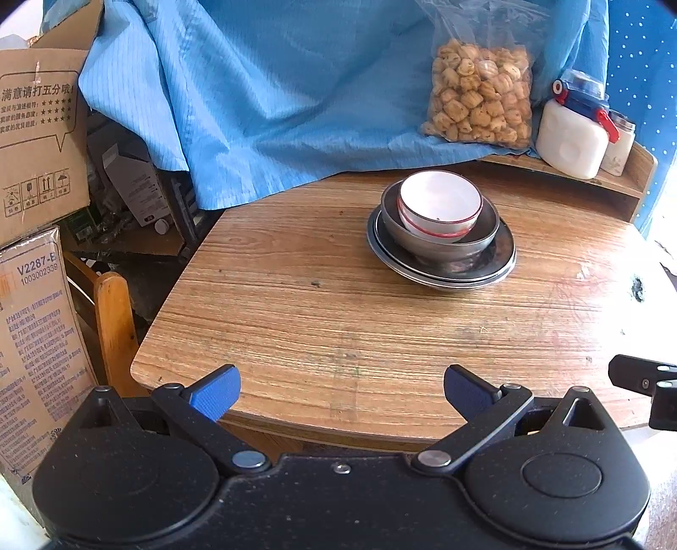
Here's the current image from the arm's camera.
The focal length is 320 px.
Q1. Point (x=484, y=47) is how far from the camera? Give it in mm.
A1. 305 mm or so.

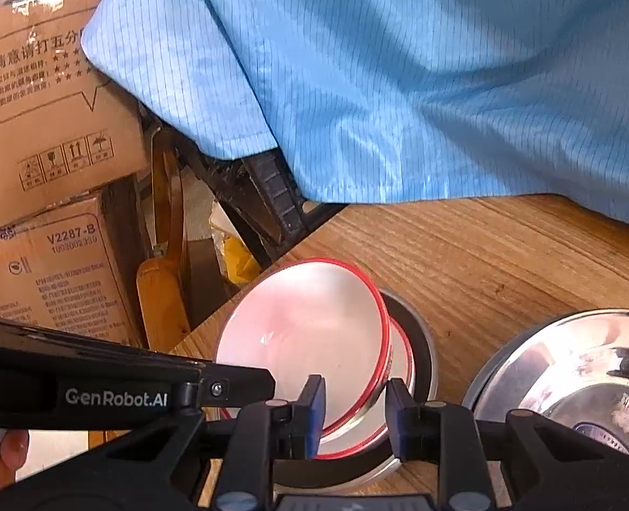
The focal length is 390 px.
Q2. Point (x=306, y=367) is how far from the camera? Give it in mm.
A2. 160 mm or so.

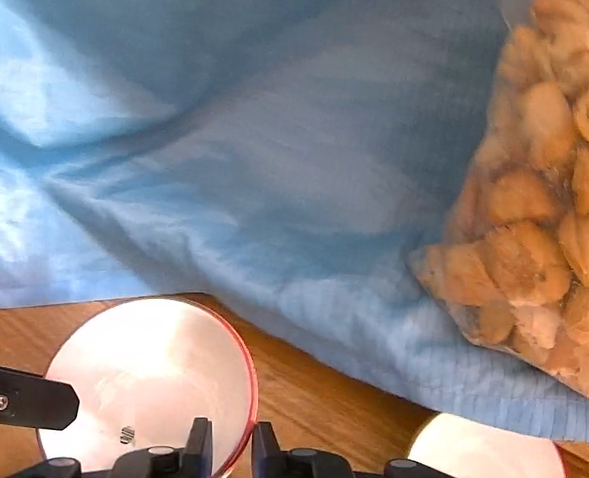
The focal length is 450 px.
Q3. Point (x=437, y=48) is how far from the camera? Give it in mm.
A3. 200 mm or so.

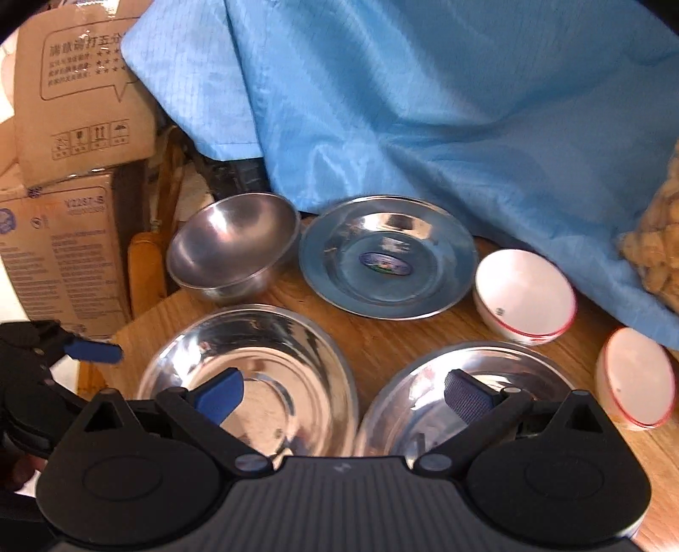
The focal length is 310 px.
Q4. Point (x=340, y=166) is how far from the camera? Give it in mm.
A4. 312 mm or so.

